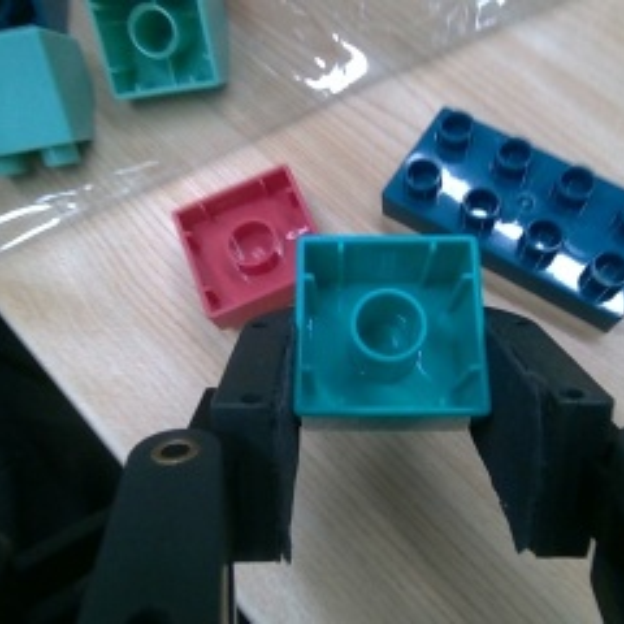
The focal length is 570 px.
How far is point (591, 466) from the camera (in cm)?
7.2
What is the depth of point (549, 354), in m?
0.083
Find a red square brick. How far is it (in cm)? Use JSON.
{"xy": [245, 243], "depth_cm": 14.0}
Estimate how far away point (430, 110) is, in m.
0.159
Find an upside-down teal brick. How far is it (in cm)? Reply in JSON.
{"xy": [388, 326], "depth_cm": 9.7}
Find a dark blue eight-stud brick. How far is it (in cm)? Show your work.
Location: (531, 214)
Endpoints: (495, 270), (556, 156)
Size in pixels = √((556 - 495)² + (270 - 156)²) = 129 px
True size ≈ 3.2 cm
Depth = focal length · true size / size in pixels = 570 · 3.2 / 129 = 14.1 cm
